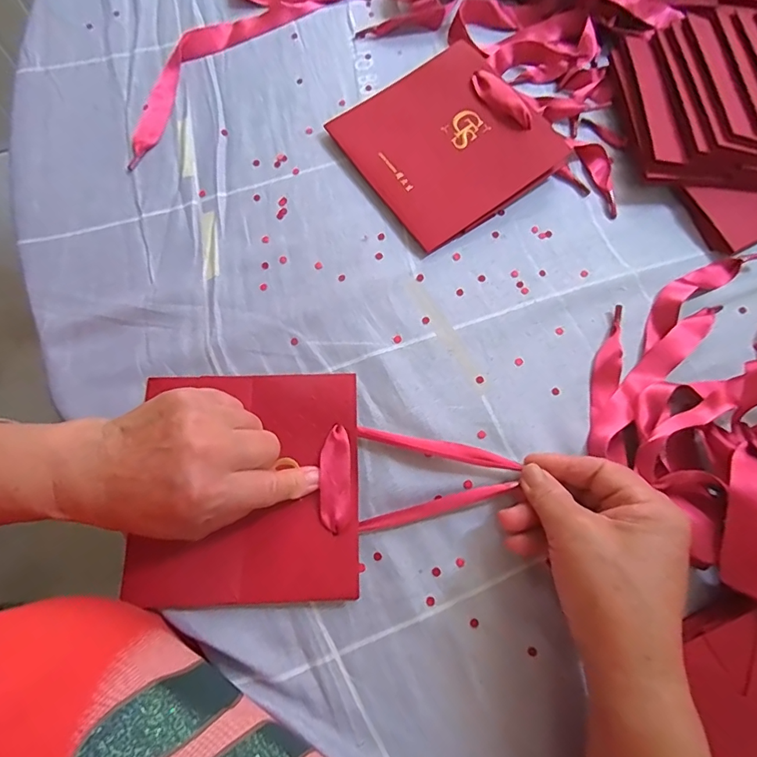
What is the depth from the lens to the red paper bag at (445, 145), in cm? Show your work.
Opposite edges: (396, 217), (543, 117)
Physical span across the view ≈ 14.1 cm
Apparent span = √((543 - 396)² + (217 - 117)²) = 178 px
Focal length ≈ 450 px
Depth = focal length · physical span / apparent span = 450 · 14.1 / 178 = 35.6 cm
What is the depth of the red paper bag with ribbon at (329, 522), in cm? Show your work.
Opposite edges: (123, 598), (520, 468)
Physical span across the view ≈ 26.1 cm
Apparent span = √((520 - 123)² + (598 - 468)²) = 418 px
Depth = focal length · physical span / apparent span = 450 · 26.1 / 418 = 28.1 cm
